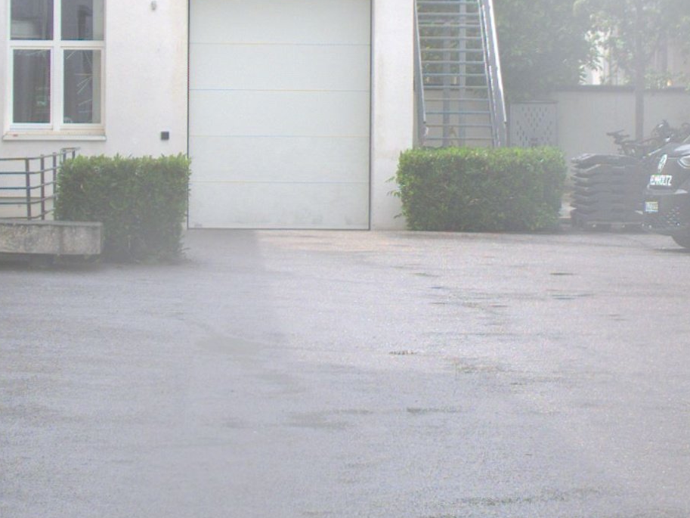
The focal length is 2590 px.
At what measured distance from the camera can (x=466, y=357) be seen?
49.4 ft

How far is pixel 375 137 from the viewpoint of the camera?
3450 cm

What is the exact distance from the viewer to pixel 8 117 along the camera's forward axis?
3360cm

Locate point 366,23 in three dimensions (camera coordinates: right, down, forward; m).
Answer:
(0.30, -3.12, 34.42)

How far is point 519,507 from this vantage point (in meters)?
9.26

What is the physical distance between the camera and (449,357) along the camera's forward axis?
49.4 ft

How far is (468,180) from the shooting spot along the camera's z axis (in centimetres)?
3187

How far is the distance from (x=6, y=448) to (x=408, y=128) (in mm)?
23298

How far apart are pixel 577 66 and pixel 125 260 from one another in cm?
2301

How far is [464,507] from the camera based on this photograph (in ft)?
30.4

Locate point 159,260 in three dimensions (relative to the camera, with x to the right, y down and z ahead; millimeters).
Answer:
(-1619, 11, 22640)

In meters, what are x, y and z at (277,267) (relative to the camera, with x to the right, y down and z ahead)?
(-0.57, 0.07, 22.04)

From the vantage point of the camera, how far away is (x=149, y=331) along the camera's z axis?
53.6 feet

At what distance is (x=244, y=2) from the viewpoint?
34.4m
